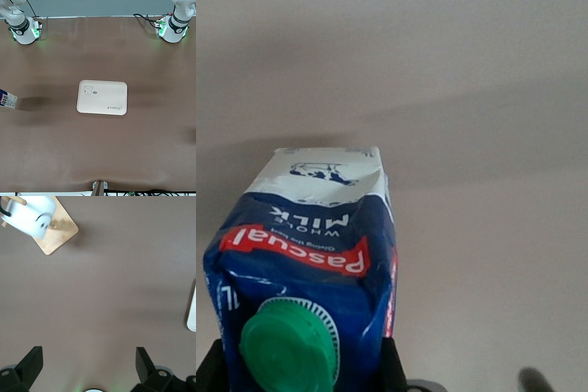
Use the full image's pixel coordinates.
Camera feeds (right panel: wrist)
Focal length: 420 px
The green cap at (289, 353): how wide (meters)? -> 0.032
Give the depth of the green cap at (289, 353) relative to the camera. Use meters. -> 0.121
